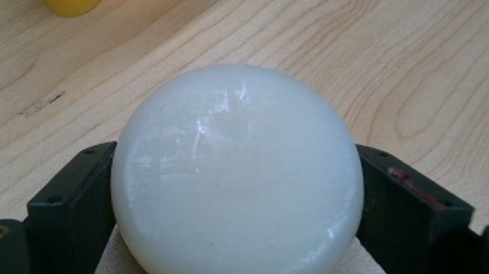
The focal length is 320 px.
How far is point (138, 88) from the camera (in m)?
0.131
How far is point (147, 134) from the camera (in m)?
0.081
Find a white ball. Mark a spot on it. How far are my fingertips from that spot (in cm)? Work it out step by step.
Where the fingertips would meet: at (226, 166), depth ≈ 11.4 cm
White ball: at (236, 171), depth ≈ 7.6 cm
Ahead = object depth − fingertip depth = 7.6 − 11.4 = -3.8 cm
Right of the fingertips ≈ -0.1 cm
Down from the fingertips ≈ -0.1 cm
Distance = √(ahead² + right² + down²) = √((-3.8)² + (-0.1)² + (-0.1)²) = 3.8 cm
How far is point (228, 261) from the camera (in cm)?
7.0
